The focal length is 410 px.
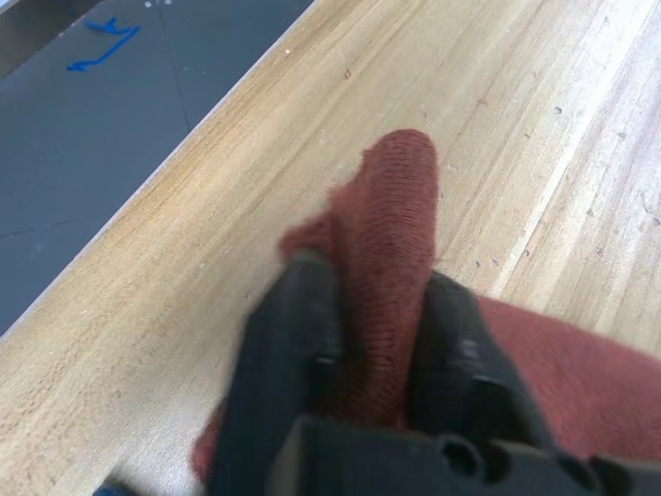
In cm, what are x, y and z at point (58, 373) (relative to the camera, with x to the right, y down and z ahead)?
(-8.5, 4.0, 12.8)

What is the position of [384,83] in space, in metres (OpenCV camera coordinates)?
(0.023, -0.067, 0.165)

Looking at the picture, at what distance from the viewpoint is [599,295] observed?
13.4 cm

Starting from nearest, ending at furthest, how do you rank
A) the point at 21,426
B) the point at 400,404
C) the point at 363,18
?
the point at 400,404
the point at 21,426
the point at 363,18

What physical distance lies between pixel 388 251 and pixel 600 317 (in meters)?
0.099

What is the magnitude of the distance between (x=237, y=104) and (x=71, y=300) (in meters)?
0.094

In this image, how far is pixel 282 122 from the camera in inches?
6.27

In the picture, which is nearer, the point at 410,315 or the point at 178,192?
the point at 410,315

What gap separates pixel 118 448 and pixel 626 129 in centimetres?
21.2

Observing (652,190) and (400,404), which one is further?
(652,190)

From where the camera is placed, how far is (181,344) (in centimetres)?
13.1

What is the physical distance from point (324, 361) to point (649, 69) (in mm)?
193

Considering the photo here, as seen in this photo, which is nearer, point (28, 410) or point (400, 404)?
point (400, 404)

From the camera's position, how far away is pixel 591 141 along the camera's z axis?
15.4cm

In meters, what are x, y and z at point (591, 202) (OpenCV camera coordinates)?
(0.096, -0.017, 0.146)

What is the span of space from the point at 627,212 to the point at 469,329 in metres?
0.118

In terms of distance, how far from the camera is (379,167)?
0.308ft

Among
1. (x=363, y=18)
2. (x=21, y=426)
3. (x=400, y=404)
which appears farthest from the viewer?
(x=363, y=18)

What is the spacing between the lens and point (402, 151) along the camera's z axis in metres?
0.097

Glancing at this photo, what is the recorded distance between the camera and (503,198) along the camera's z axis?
0.481ft

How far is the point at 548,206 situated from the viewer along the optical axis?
145 millimetres

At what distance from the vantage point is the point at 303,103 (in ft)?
0.533

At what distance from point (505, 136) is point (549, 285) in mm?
59
